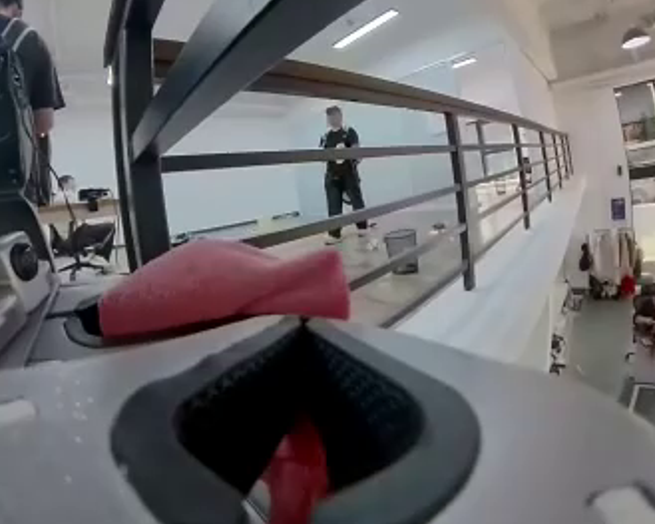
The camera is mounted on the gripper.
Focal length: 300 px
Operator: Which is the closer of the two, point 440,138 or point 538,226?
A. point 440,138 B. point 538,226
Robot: B.
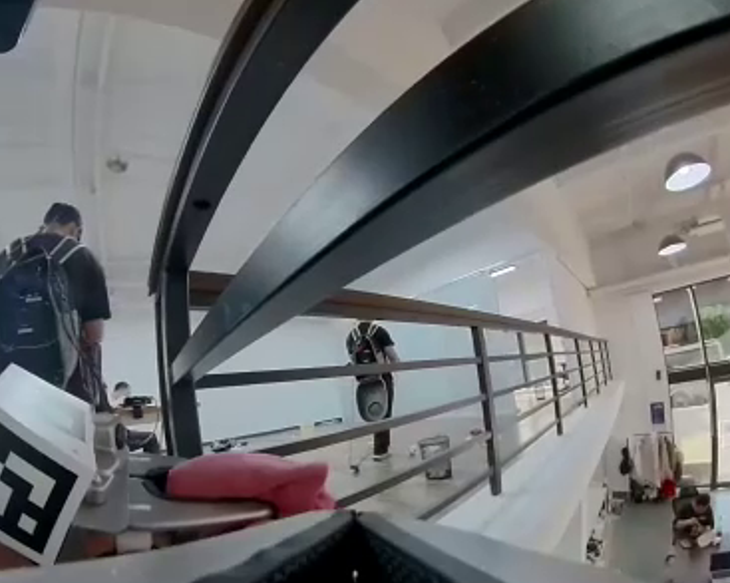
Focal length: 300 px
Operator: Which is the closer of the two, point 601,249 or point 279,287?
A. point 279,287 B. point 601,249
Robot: A.
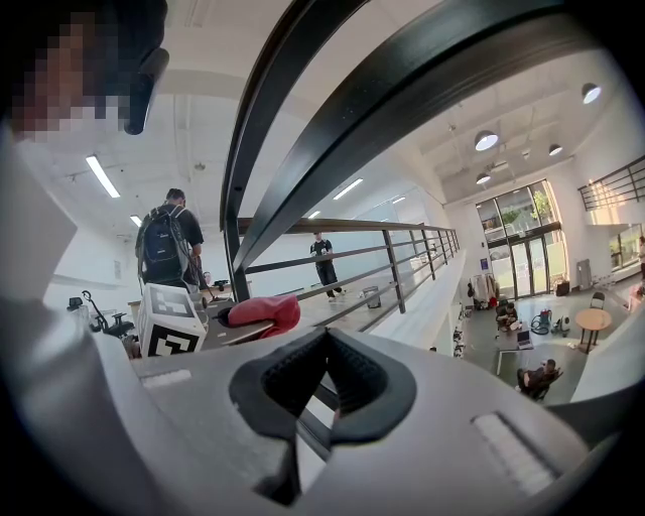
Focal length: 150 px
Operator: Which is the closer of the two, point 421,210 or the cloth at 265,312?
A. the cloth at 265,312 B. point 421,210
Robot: A.
